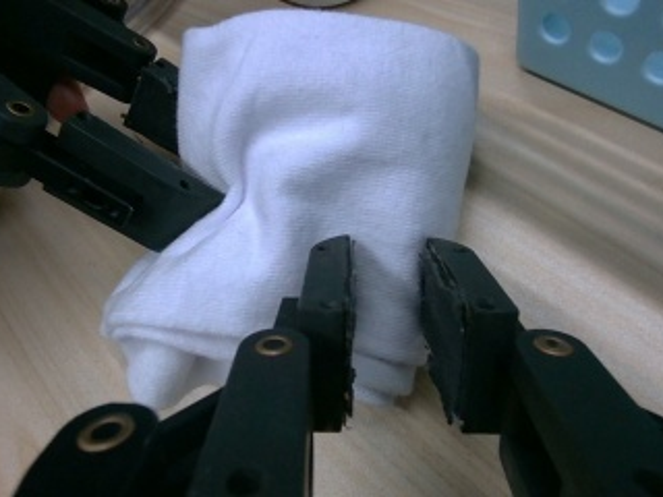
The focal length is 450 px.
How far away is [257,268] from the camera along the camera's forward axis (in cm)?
9.5

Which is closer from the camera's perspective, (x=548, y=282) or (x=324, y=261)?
(x=324, y=261)

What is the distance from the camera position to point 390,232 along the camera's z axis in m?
0.092

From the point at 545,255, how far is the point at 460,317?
0.065 metres

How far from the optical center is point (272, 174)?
10.2cm

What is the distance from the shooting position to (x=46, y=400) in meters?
0.147

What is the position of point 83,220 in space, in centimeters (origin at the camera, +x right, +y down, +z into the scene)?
(-9.5, -1.1, 17.6)

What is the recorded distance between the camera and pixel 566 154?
0.131m

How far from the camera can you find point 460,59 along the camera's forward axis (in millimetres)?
93

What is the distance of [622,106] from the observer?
127 mm

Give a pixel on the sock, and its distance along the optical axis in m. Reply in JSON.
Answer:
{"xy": [326, 145], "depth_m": 0.100}

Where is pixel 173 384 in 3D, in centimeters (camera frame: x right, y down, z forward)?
(-3.6, 3.1, 10.3)

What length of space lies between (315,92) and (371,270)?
0.042 m

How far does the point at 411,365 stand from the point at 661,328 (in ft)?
0.210

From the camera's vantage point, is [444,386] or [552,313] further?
[552,313]

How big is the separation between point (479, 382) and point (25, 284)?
0.170 meters

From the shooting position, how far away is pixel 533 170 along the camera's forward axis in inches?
5.18

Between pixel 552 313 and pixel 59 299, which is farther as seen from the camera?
pixel 59 299
